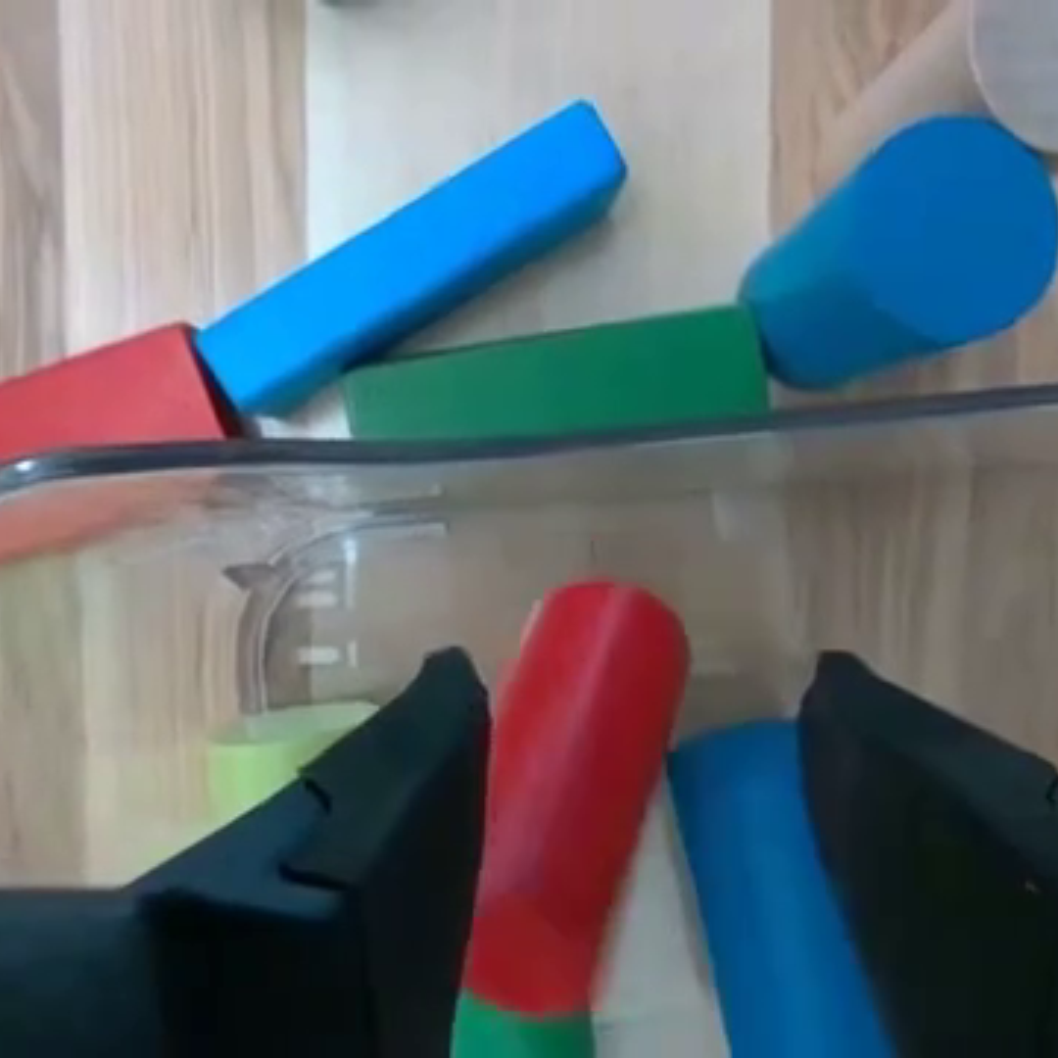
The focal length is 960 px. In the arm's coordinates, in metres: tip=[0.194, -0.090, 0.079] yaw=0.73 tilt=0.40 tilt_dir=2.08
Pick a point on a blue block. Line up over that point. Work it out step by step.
Blue block: at (533, 192)
Spot straight below the gripper: (571, 652)
Offset right in the image ≈ -0.010 m
Offset up in the image ≈ 0.077 m
Image right, in the arm's axes = (cos(yaw), sin(yaw)) = (cos(0.73), sin(0.73)) = (0.745, 0.667)
Image up, in the arm's axes = (-sin(yaw), cos(yaw)) = (-0.667, 0.745)
Move = offset right · image right + offset up · image up = -0.010 · (0.745, 0.667) + 0.077 · (-0.667, 0.745) = (-0.059, 0.051) m
Target = tip + move = (0.194, -0.090) + (-0.059, 0.051) = (0.135, -0.039) m
Distance to move = √((-0.059)² + 0.051²) = 0.078 m
Already lined up (within 0.02 m)? 0.078 ≥ 0.02, so no
